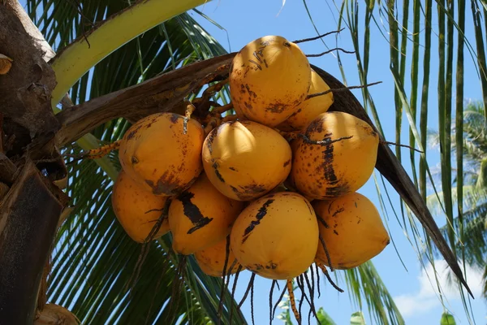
1. Can you estimate how far the yellow coconut seen at (269, 80) is from the point at (9, 145), in m? Return JSON.
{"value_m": 0.65}
2. Tell me the distance from the viewpoint to the bunch of yellow coconuts. Measure in m. Return JSON.
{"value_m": 2.24}
3. What is the depth value of the yellow coconut seen at (269, 80), in m? Return JSON.
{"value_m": 2.30}
